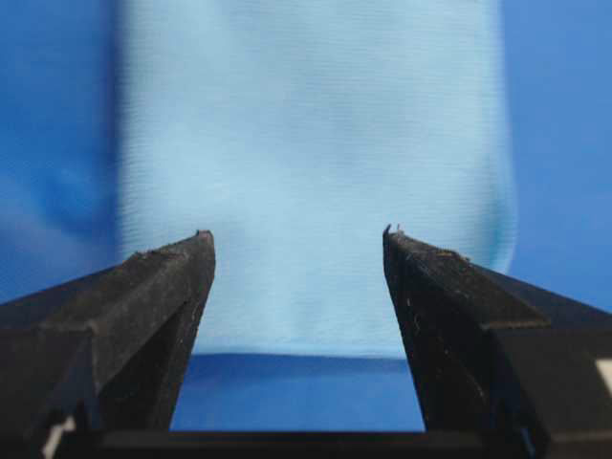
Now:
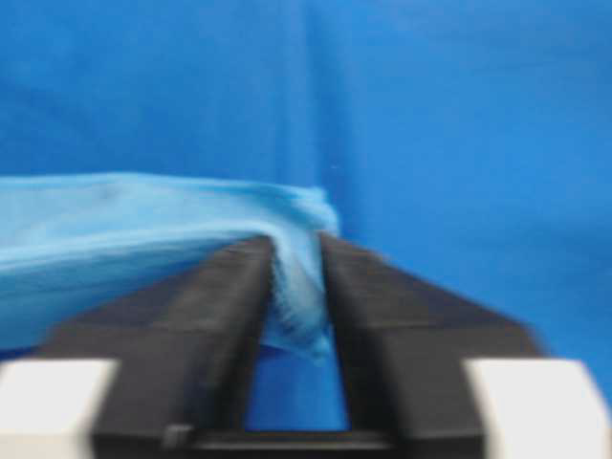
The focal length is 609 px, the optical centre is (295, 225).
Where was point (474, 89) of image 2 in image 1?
out of view
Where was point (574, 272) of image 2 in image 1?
out of view
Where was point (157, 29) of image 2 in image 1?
out of view
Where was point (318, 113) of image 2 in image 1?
out of view
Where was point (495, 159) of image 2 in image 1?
out of view
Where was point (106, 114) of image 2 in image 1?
out of view
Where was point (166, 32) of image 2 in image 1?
out of view
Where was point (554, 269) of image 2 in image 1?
out of view
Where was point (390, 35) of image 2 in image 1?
out of view
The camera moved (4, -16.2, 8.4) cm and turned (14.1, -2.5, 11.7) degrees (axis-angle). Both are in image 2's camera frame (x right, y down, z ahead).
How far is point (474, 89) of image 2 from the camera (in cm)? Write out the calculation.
In image 1: out of view, so can't triangulate
Estimated depth ≈ 27.0 cm
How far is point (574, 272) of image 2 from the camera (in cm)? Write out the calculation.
In image 1: out of view, so can't triangulate
Estimated depth ≈ 23.7 cm
